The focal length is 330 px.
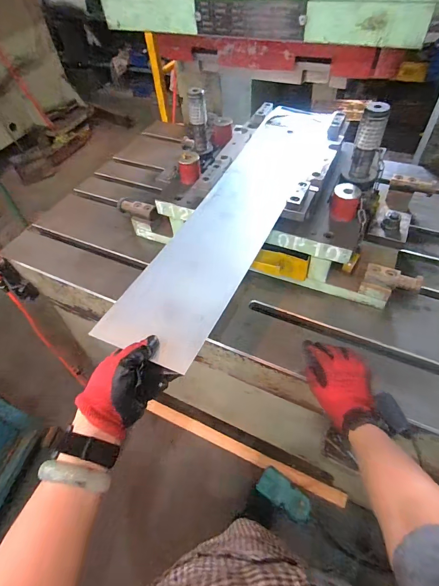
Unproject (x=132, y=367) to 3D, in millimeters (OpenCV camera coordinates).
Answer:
(-105, 90, 398)

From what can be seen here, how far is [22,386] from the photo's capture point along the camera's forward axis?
1.818m

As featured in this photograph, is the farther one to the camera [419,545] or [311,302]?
[311,302]

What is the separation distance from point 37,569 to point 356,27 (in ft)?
2.064

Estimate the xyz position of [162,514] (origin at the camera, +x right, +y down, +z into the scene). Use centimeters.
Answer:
(-22.0, 84.8, 126.9)

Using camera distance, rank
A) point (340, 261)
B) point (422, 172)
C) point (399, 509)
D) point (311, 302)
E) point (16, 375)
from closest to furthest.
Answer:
1. point (399, 509)
2. point (340, 261)
3. point (311, 302)
4. point (422, 172)
5. point (16, 375)

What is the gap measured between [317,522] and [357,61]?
131.3 centimetres

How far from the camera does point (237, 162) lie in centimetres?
71.8

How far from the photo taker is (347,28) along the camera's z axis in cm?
37.8

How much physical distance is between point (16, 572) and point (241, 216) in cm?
54.5

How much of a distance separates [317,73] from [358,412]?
515 mm

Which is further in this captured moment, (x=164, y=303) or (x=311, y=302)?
(x=311, y=302)

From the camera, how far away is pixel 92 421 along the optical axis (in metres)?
0.357

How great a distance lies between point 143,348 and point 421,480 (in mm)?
358

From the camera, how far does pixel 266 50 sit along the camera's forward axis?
48.2 cm

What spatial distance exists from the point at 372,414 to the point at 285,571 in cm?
29.3

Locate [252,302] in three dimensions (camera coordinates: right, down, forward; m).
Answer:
(0.072, 0.020, 0.722)

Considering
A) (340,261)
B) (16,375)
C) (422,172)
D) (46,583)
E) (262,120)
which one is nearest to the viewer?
(46,583)

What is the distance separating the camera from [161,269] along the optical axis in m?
0.529

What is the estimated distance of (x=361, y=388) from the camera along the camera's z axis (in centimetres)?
58.0

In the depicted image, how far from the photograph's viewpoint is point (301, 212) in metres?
0.612

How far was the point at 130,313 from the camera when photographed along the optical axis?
0.477 meters
